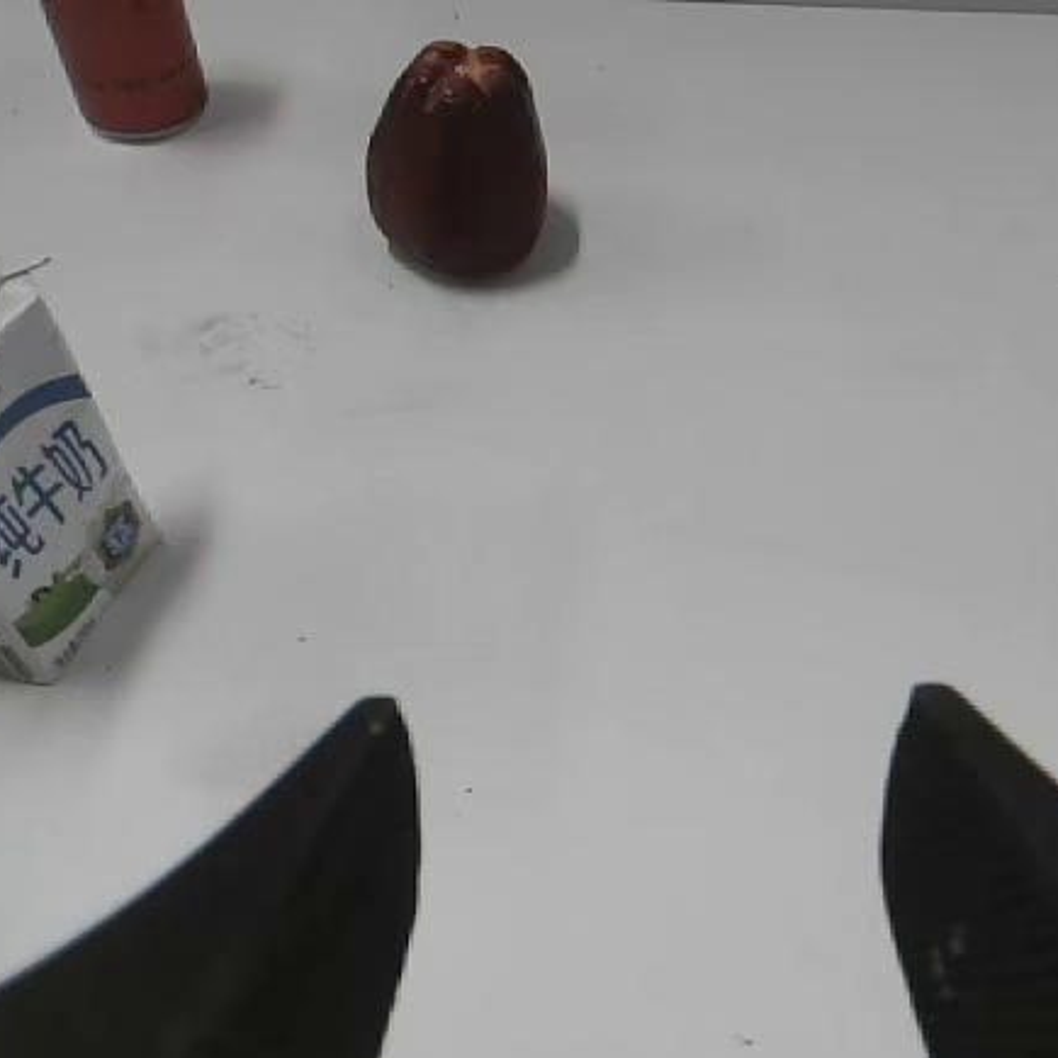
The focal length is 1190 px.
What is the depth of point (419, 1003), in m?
0.28
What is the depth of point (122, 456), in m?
0.39
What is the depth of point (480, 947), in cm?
29.0
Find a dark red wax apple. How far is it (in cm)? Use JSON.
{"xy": [458, 159], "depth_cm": 39.4}
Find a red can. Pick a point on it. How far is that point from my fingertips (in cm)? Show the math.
Where the fingertips would meet: at (660, 789), depth ≈ 12.1 cm
Red can: at (125, 54), depth ≈ 46.3 cm
Ahead = object depth - fingertip depth = 46.3 - 12.1 = 34.2 cm
Right of the fingertips ≈ -20.9 cm
Down from the fingertips ≈ -21.2 cm
Straight-line distance = √(ahead² + right² + down²) = √(34.2² + (-20.9)² + (-21.2)²) = 45.3 cm
